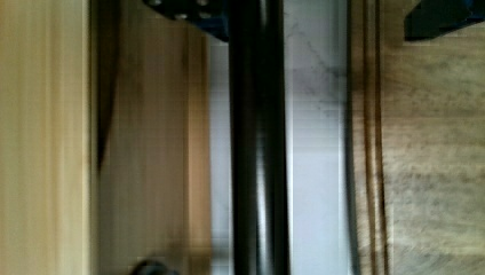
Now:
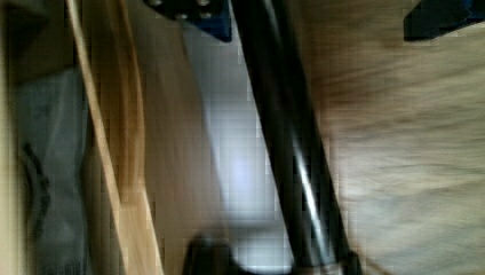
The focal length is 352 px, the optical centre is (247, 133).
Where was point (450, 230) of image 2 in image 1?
out of view
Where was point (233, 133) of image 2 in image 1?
hidden
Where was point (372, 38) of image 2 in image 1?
[449, 86]
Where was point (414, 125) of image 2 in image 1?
[475, 186]
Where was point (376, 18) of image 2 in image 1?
[458, 67]
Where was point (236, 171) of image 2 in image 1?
hidden
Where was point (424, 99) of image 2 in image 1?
out of view
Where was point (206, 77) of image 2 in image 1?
hidden
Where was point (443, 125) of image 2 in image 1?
out of view
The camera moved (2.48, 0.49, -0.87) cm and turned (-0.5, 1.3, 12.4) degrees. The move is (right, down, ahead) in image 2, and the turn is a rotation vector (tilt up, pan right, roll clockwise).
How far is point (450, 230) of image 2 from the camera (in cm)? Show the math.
Same point in image 1: out of view, so can't triangulate
Estimated depth ≈ 18.9 cm
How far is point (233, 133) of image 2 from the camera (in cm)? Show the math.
Same point in image 1: hidden, so can't triangulate
Estimated depth ≈ 21.0 cm
